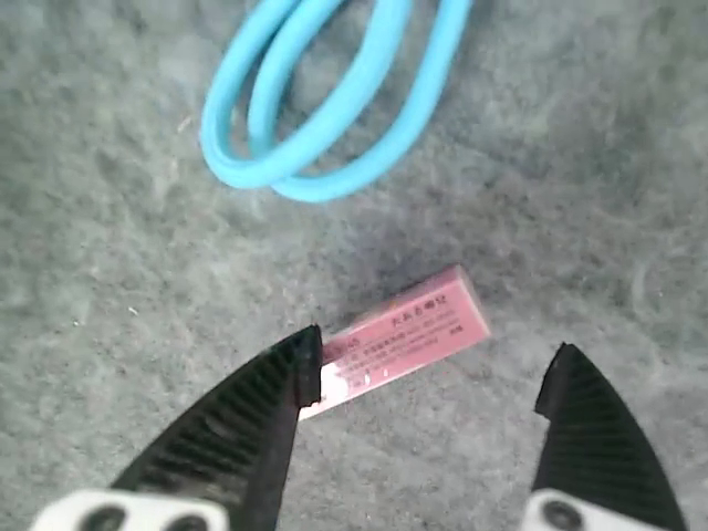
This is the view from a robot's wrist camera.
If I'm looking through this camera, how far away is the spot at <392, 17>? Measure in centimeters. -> Roughly 9.3cm
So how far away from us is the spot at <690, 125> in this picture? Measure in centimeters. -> Roughly 11.2cm
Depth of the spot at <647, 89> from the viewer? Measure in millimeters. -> Roughly 109mm
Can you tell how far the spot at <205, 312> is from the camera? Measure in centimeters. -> Roughly 13.5cm
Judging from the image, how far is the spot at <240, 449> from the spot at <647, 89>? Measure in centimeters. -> Roughly 11.2cm
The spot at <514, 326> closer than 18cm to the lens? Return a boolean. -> True
